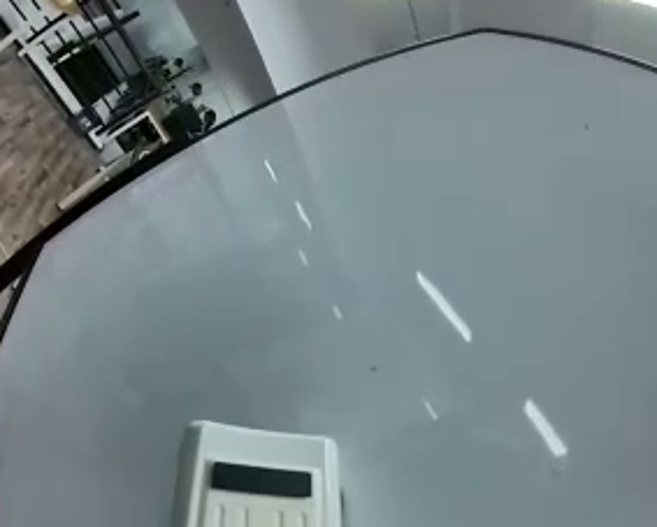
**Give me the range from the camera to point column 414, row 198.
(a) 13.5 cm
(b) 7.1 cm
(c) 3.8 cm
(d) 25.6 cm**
(d) 25.6 cm

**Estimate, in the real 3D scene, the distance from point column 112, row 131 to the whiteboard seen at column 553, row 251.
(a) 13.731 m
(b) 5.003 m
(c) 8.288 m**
(b) 5.003 m

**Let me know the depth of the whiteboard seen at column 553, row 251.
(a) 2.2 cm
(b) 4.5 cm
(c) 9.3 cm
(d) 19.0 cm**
(d) 19.0 cm

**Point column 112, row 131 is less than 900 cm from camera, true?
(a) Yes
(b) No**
(a) Yes

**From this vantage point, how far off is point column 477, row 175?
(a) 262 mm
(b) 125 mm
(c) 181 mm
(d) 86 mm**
(a) 262 mm

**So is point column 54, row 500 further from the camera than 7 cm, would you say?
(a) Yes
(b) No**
(a) Yes

